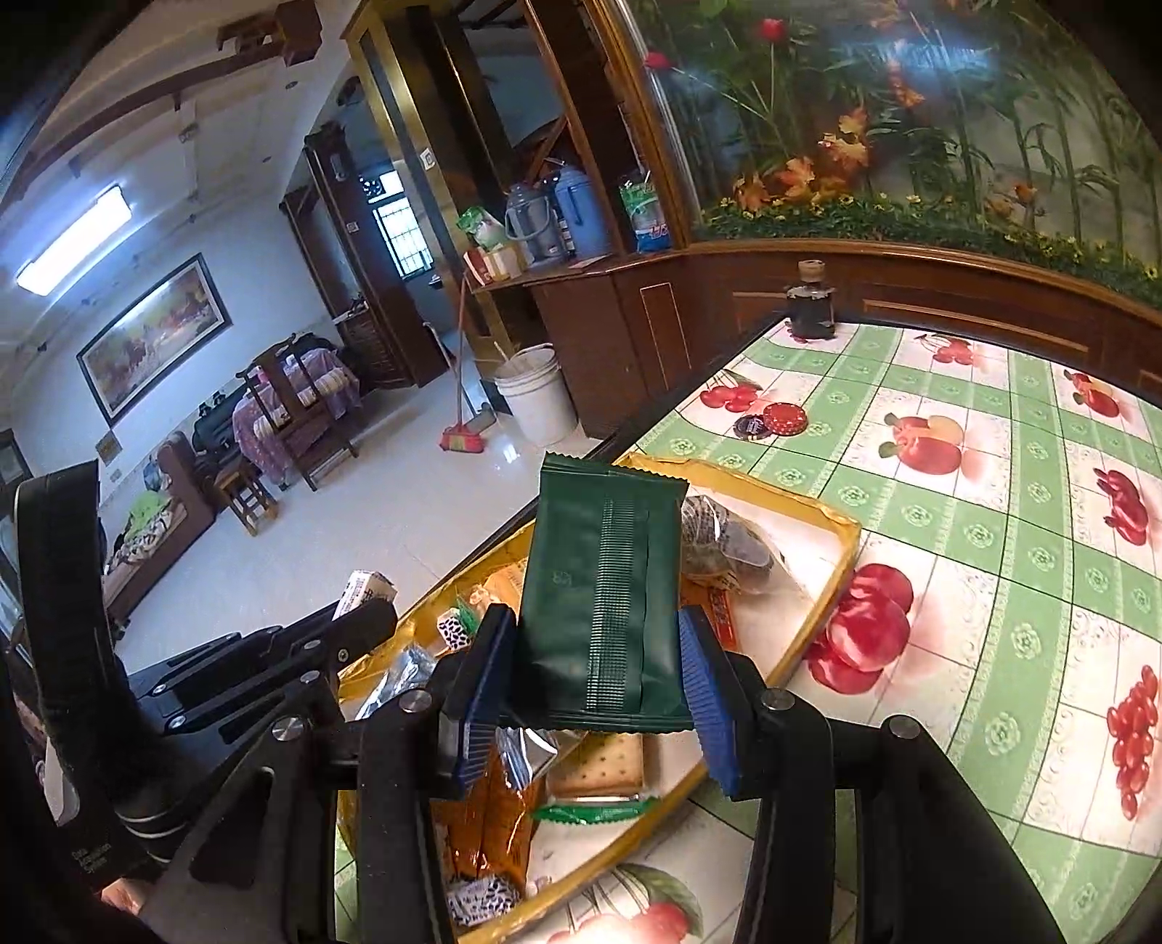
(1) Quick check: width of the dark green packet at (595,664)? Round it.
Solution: 0.04 metres
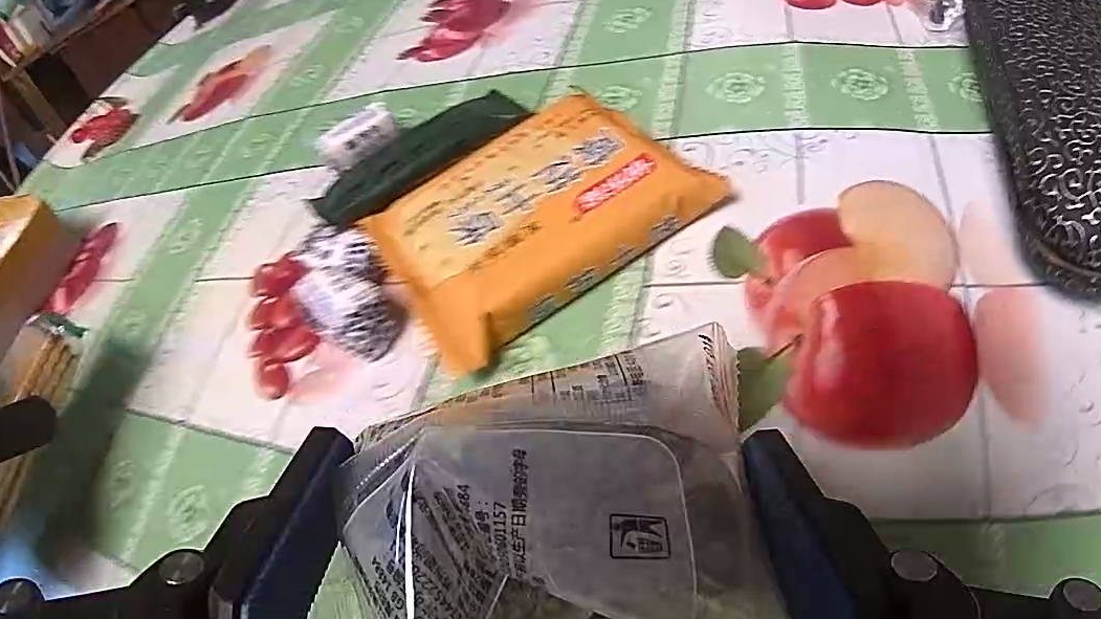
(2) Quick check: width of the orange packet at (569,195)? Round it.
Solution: 0.09 metres
